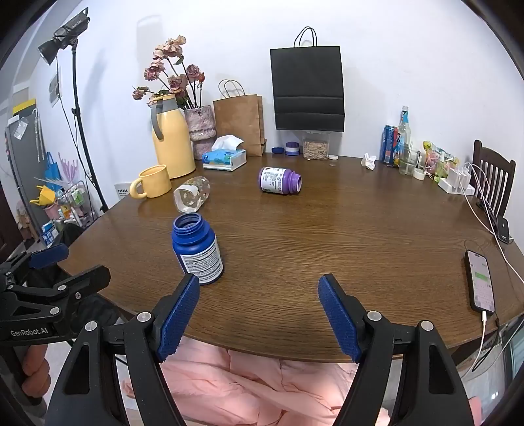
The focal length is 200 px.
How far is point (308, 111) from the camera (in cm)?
60.4
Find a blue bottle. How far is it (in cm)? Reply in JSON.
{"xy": [195, 246], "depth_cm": 24.6}
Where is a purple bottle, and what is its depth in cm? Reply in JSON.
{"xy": [273, 179], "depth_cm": 47.0}
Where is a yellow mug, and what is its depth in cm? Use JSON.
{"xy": [155, 181], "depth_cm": 53.6}
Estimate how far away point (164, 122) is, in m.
0.56
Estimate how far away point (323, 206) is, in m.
0.44
